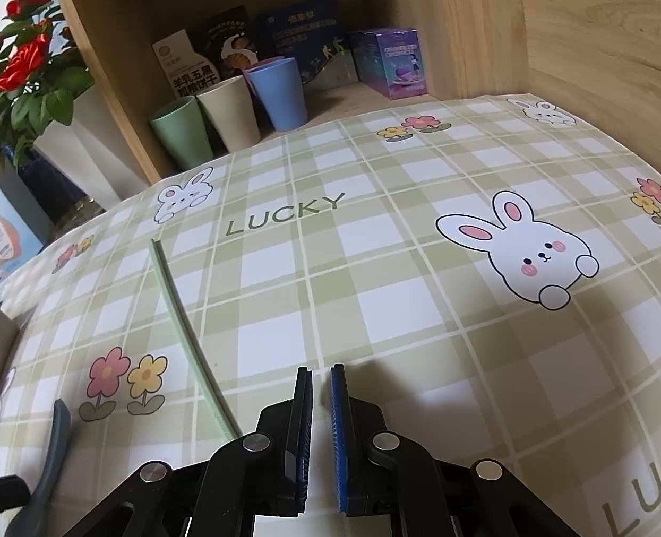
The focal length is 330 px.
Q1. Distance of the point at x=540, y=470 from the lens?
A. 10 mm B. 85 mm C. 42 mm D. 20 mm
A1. B

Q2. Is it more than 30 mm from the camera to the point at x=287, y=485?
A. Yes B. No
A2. A

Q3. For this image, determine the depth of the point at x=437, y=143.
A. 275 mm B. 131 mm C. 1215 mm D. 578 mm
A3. A

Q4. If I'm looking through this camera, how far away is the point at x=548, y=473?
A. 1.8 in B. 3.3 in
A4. B

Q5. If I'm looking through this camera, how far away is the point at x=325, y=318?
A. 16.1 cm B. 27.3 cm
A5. A

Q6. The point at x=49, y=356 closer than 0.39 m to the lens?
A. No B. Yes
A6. B

